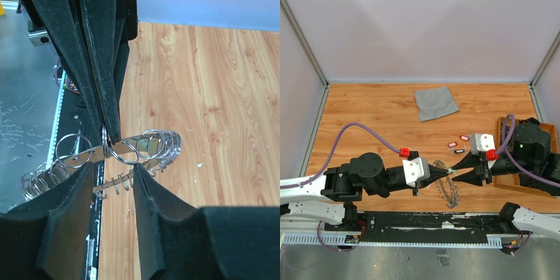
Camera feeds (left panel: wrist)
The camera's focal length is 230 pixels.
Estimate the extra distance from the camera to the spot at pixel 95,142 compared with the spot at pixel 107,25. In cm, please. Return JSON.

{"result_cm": 42.7}

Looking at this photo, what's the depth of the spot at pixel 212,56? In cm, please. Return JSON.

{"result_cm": 70.5}

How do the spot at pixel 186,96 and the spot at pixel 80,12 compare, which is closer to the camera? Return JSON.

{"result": "spot at pixel 80,12"}

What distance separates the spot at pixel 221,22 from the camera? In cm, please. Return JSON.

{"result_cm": 80.4}

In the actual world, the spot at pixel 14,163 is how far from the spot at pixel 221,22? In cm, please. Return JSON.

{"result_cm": 79.6}

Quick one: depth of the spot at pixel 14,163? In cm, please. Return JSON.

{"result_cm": 49.1}

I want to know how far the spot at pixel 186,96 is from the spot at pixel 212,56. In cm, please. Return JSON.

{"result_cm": 18.0}

